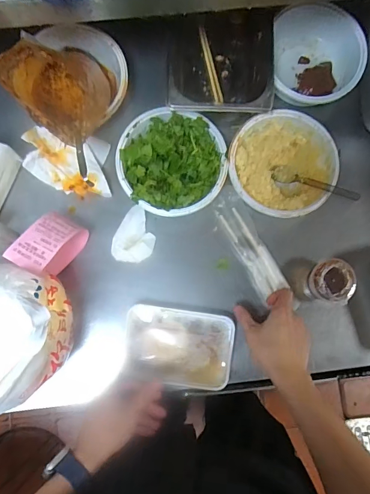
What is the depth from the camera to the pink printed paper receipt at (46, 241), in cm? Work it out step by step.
Edges: (25, 268), (73, 221)
Real size across the view ≈ 10.0 cm
Apparent size = √((73 − 25)² + (268 − 221)²) = 67 px
Focal length ≈ 380 px
Depth = focal length × real size / apparent size = 380 × 10.0 / 67 = 56.7 cm
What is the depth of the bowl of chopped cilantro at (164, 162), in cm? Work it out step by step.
Edges: (115, 162), (227, 162)
Real size across the view ≈ 17.9 cm
Apparent size = 227 − 115 = 112 px
Depth = focal length × real size / apparent size = 380 × 17.9 / 112 = 60.7 cm
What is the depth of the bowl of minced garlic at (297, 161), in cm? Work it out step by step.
Edges: (228, 163), (339, 163)
Real size across the view ≈ 18.1 cm
Apparent size = 339 − 228 = 111 px
Depth = focal length × real size / apparent size = 380 × 18.1 / 111 = 62.0 cm
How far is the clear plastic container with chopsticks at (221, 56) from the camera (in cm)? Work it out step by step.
Edges: (168, 61), (273, 61)
Real size across the view ≈ 17.3 cm
Apparent size = 273 − 168 = 105 px
Depth = focal length × real size / apparent size = 380 × 17.3 / 105 = 62.6 cm
